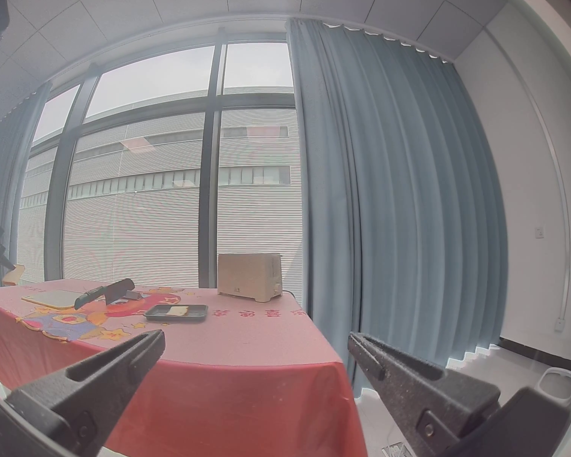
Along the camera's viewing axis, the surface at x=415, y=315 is 106cm out.
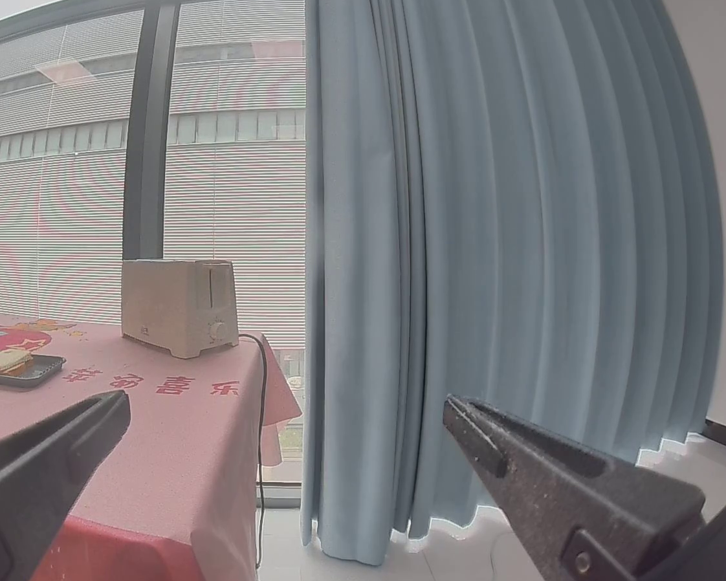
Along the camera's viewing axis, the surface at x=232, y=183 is 100cm out.
